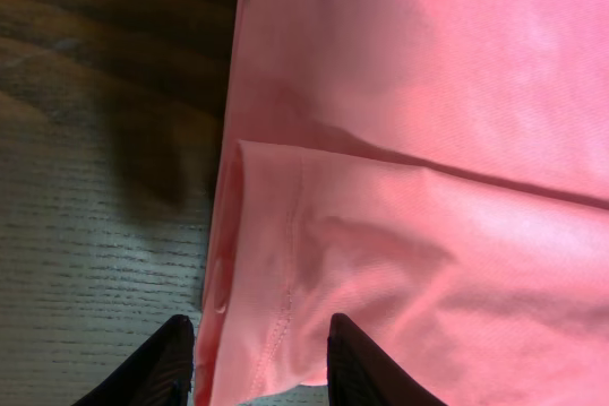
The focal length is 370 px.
Q: sideways and vertical correction to aim the gripper at the pink fabric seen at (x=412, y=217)? Use a full sentence.
A: The in-plane displacement between the gripper axis and the pink fabric amounts to 5.9 cm to the right and 0.8 cm up.
Q: Advance the TCP 7 cm along its approach direction: would it remain short of the pink fabric? True or false?
A: False
